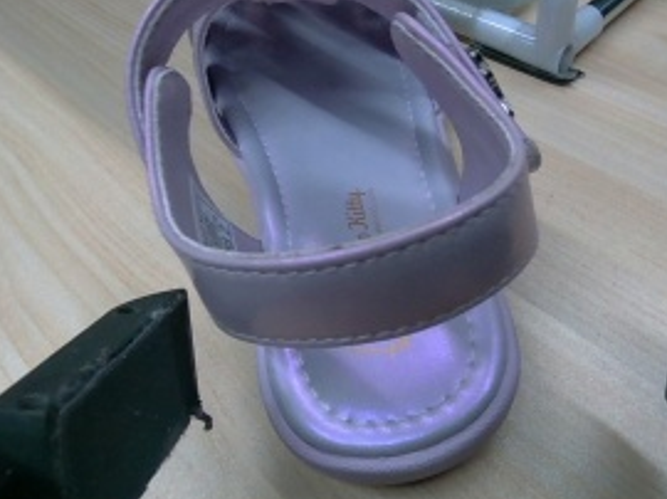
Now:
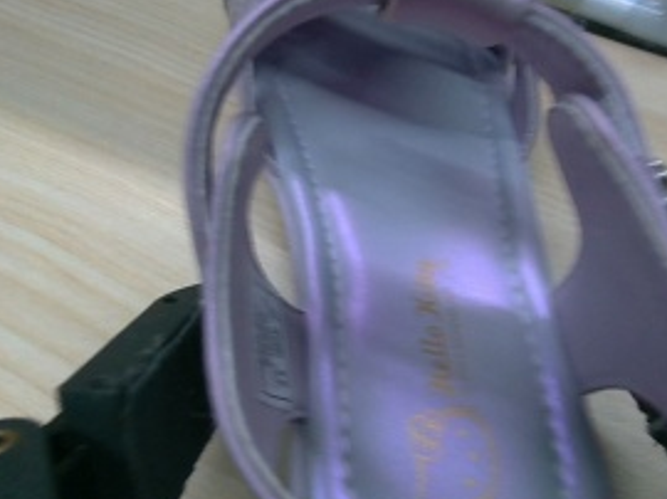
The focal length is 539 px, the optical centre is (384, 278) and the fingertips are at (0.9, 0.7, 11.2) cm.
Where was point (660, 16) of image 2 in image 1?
[533, 40]
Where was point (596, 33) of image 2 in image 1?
[489, 57]
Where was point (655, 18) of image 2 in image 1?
[530, 42]
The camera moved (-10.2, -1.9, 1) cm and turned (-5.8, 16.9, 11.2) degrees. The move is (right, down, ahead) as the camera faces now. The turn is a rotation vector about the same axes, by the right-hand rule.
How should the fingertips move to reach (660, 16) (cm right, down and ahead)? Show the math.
Match in image 1: (533, 40)
Lens distortion: small
With the camera's turn undone = (533, 40) rotated by (5.8, -16.9, -11.2) degrees = (319, -31)
Parallax in x = 319 − 660 = -341 px
Pixels from centre = 319 − 384 = -65 px
Depth = (focal length × move right − pixels from centre × move ahead) ÷ parallax = (539 × (-10.2) − (-65) × 1) ÷ (-341) = (-5497.8 − (-65)) ÷ (-341) = -5432.8 ÷ (-341) = 15.9 cm
Right of the camera ≈ 8.2 cm
Down from the camera ≈ -7.9 cm
From the fingertips = (right, down, depth) − fingertips = (8.2, -7.9, 15.9) − (0.9, 0.7, 11.2) = (7.3, -8.6, 4.7) cm
Between the fingers? no
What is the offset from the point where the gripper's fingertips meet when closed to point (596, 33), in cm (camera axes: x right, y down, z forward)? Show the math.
Match in image 1: (489, 57)
Lens distortion: small
With the camera's turn undone = (489, 57) rotated by (5.8, -16.9, -11.2) degrees = (278, -11)
Parallax in x = 278 − 596 = -318 px
Pixels from centre = 278 − 384 = -106 px
Depth = (focal length × move right − pixels from centre × move ahead) ÷ parallax = (539 × (-10.2) − (-106) × 1) ÷ (-318) = (-5497.8 − (-106)) ÷ (-318) = -5391.8 ÷ (-318) = 17.0 cm
Right of the camera = (x − centre x) × depth ÷ focal length = (596 − 384) × 17.0 ÷ 539 = 6.7 cm
Down from the camera = (y − centre y) × depth ÷ focal length = (33 − 278) × 17.0 ÷ 539 = -7.7 cm
From the fingertips = (right, down, depth) − fingertips = (6.7, -7.7, 17.0) − (0.9, 0.7, 11.2) = (5.8, -8.4, 5.8) cm
Between the fingers? no
